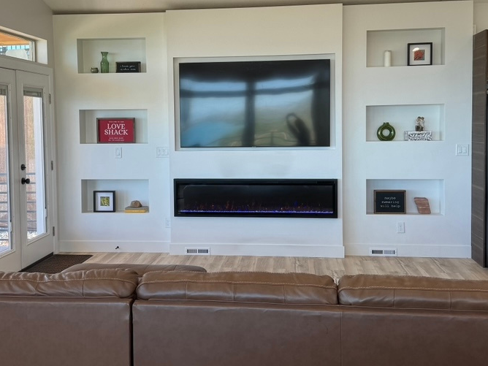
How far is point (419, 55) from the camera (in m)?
4.969
